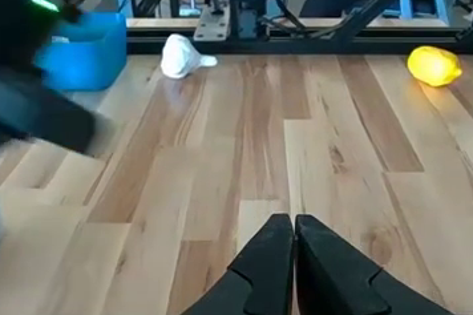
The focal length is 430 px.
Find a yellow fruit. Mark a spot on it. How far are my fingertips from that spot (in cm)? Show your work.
Where the fingertips would meet: pixel (296, 237), depth ~ 11.0 cm
Yellow fruit: pixel (432, 63), depth ~ 53.5 cm
Forward = object depth - fingertip depth = 53.5 - 11.0 = 42.5 cm
Right of the fingertips ~ 20.9 cm
Down from the fingertips ~ -14.2 cm
Distance = sqrt(forward**2 + right**2 + down**2) = sqrt(42.5**2 + 20.9**2 + (-14.2)**2) = 49.4 cm
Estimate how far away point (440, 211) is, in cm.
35.5
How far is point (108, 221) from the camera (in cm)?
34.7
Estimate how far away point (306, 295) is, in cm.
8.5
